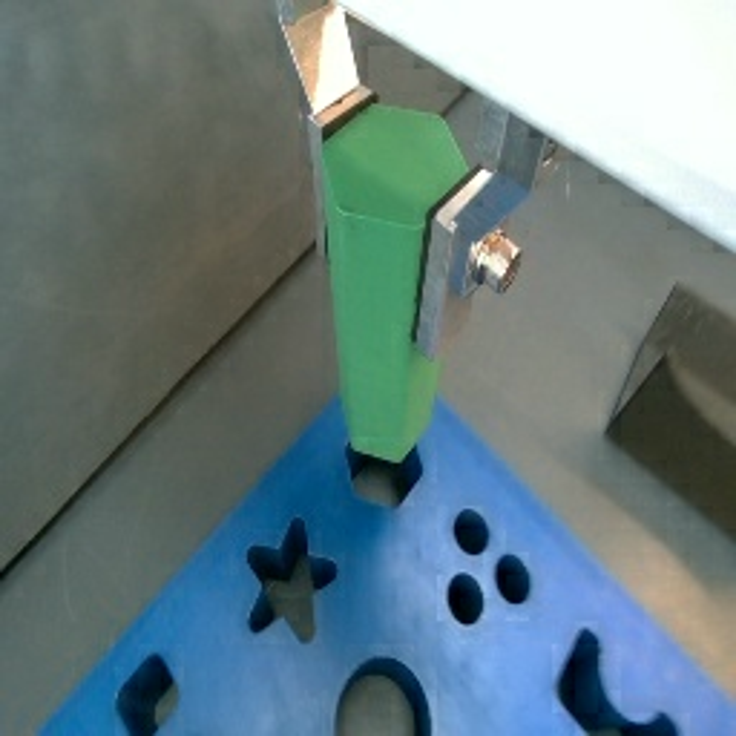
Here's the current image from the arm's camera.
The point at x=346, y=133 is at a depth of 13.5cm.
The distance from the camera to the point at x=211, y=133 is 32.2cm.
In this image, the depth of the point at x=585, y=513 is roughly 29.5cm.
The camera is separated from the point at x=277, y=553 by 23.4cm.
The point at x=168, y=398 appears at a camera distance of 32.1cm.
